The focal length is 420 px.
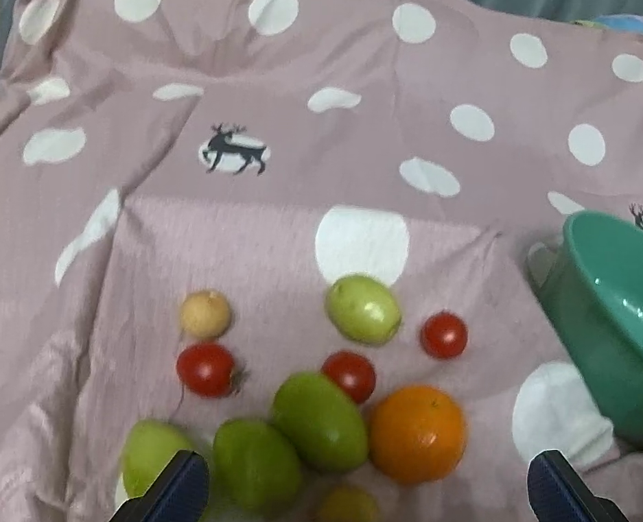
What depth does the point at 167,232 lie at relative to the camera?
0.255m

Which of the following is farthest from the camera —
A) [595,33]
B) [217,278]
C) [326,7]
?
[595,33]

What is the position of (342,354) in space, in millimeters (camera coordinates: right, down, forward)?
(10, 46, 206)

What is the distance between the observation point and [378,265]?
28.9cm

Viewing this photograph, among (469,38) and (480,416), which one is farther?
(469,38)

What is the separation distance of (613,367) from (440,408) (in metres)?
0.116

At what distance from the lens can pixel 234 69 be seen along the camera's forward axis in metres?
0.527

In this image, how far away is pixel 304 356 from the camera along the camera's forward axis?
0.227 m

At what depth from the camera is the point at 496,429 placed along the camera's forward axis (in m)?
0.198

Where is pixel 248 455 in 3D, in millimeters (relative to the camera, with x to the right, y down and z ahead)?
(-30, 74, 149)

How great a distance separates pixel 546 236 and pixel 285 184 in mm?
258

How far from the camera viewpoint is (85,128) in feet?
1.241

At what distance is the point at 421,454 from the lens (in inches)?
6.21

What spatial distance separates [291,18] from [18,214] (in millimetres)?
420

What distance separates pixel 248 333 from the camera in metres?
0.233

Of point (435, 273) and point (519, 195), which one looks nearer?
point (435, 273)

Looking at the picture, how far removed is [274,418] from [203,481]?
0.075m

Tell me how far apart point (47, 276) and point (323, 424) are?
0.202 meters

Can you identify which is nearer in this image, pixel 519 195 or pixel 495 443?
pixel 495 443

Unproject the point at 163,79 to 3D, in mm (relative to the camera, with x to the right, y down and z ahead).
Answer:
(-213, -248, 504)

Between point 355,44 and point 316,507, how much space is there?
0.563 metres

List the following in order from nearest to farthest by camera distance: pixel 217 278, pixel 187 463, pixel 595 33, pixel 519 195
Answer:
1. pixel 187 463
2. pixel 217 278
3. pixel 519 195
4. pixel 595 33

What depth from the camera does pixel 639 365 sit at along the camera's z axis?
0.571 feet
